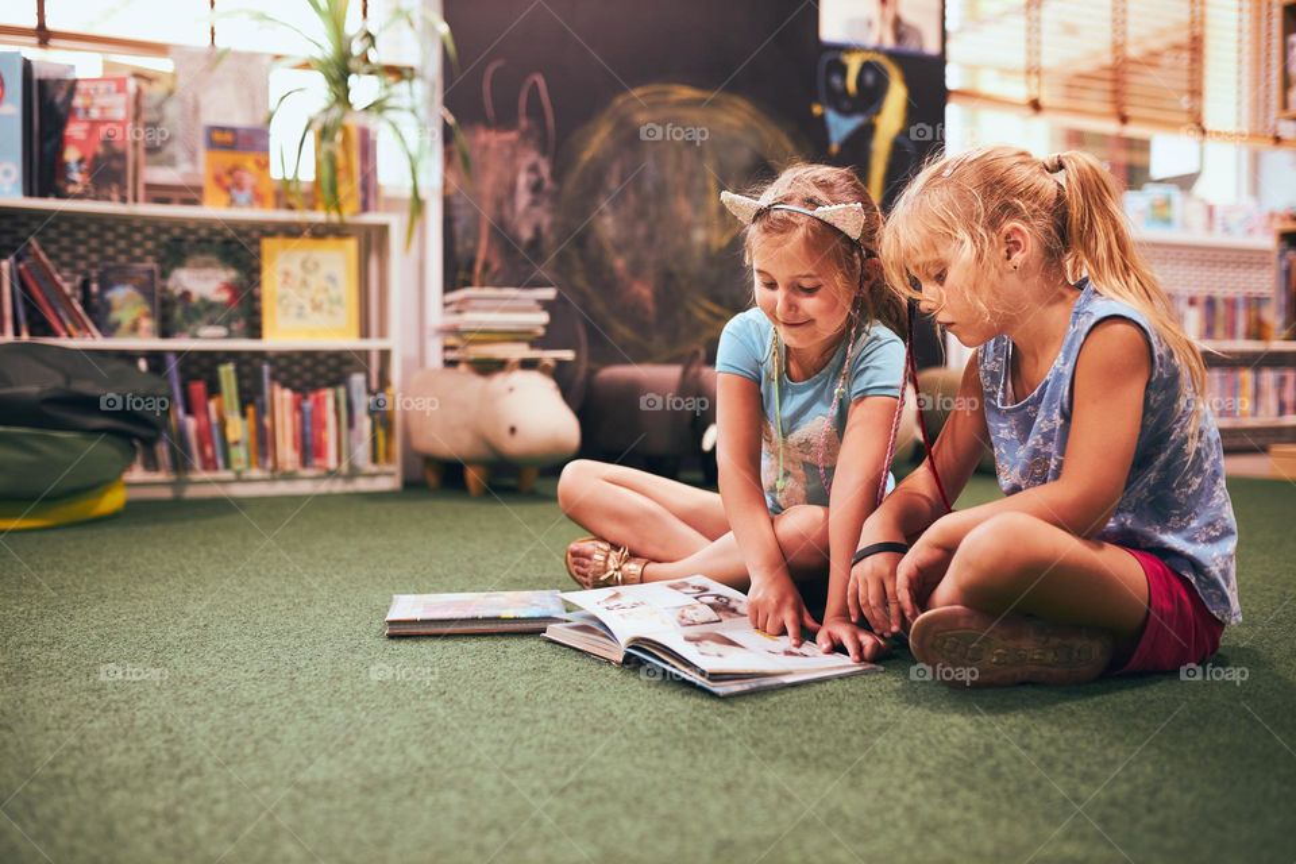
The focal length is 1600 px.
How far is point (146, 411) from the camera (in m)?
2.894
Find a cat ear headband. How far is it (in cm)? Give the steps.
Position in the image: (824, 213)
Edges: (721, 203), (867, 222)
Size in the image = sqrt((867 - 721)**2 + (222 - 203)**2) = 147 px
Real size ~ 17.4 cm
Distance = focal length * real size / size in the image = 1600 * 17.4 / 147 = 189.4 cm
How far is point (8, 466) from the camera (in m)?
2.707
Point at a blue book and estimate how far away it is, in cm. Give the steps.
Position in the image: (178, 416)
Edges: (169, 351), (186, 471)
Size in the image = sqrt((186 - 169)**2 + (471 - 351)**2) = 121 px
Real size ~ 24.2 cm
Distance = focal length * real size / size in the image = 1600 * 24.2 / 121 = 320.0 cm
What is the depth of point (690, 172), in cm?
369.8
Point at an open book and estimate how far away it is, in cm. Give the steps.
Position in the image: (693, 636)
Edges: (563, 598), (879, 668)
Size in the image = sqrt((879 - 563)**2 + (668 - 598)**2) = 324 px
Real size ~ 37.5 cm
Distance = focal length * real size / size in the image = 1600 * 37.5 / 324 = 185.2 cm
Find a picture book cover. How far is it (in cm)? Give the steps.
Position in the image: (473, 613)
Edges: (388, 616), (562, 609)
Size in the image = sqrt((562 - 388)**2 + (616 - 609)**2) = 174 px
Real size ~ 21.8 cm
Distance = focal length * real size / size in the image = 1600 * 21.8 / 174 = 200.5 cm
